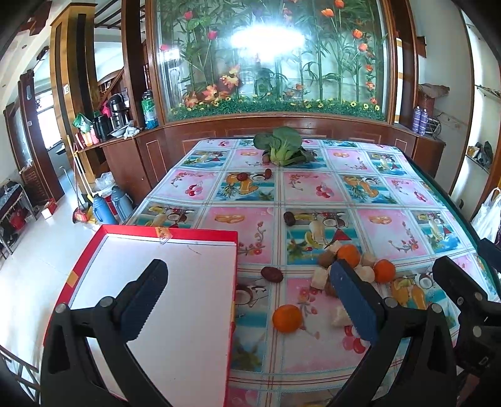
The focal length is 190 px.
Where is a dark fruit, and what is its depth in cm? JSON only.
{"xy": [272, 274], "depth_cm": 23.4}
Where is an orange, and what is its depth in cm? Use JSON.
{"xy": [287, 317], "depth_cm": 17.3}
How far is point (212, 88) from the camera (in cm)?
116.2
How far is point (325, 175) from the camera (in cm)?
44.9
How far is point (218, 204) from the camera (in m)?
0.379
